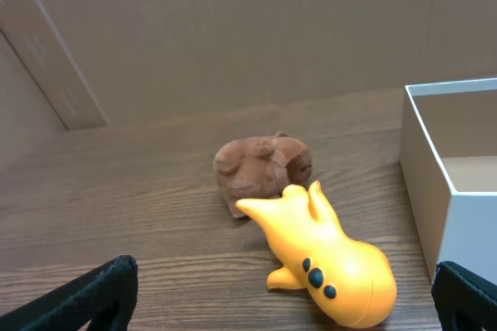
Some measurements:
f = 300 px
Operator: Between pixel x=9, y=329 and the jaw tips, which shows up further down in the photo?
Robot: Pixel x=9, y=329 is further down in the photo.
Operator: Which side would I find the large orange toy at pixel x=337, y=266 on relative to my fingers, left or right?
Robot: Right, judging by the image.
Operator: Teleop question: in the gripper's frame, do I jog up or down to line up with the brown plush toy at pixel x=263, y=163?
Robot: It's down.
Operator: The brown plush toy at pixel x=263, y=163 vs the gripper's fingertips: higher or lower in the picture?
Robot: In the picture, the brown plush toy at pixel x=263, y=163 appears higher than the gripper's fingertips.
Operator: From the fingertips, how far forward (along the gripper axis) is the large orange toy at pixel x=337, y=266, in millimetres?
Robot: 82 mm.
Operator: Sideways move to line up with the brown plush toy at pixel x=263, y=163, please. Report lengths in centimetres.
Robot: Should be 2.7 cm to the left.
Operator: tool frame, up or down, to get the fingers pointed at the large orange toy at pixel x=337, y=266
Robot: Shift down.
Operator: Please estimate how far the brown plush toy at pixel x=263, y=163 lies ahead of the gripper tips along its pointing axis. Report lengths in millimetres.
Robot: The brown plush toy at pixel x=263, y=163: 223 mm.
